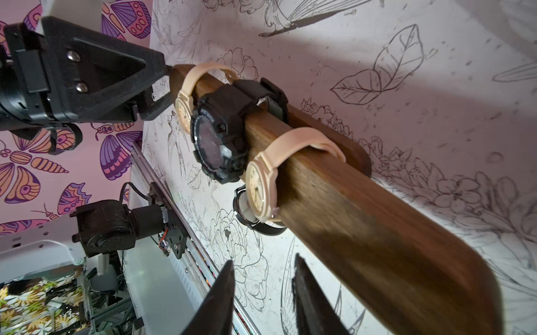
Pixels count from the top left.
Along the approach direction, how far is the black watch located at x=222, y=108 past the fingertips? 57 millimeters
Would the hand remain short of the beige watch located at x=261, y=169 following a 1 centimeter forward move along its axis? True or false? true
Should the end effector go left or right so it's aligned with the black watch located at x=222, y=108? left
